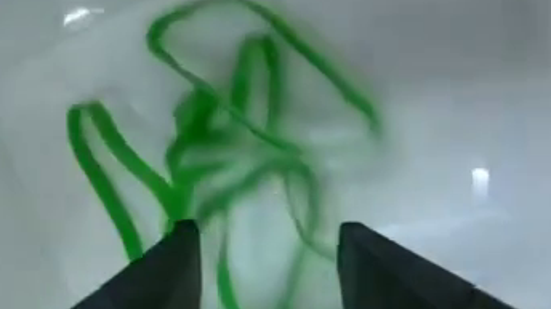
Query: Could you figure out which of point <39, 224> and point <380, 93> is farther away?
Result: point <39, 224>
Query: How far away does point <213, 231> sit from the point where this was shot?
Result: ~17.6 centimetres
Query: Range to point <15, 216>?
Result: ~18.5 centimetres
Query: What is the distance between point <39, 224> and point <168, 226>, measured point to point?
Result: ~5.6 centimetres
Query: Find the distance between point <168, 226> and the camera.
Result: ~17.7 centimetres
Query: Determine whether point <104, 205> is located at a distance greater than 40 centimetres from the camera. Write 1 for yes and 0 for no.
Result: 0
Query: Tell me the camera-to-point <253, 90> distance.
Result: ~16.3 centimetres
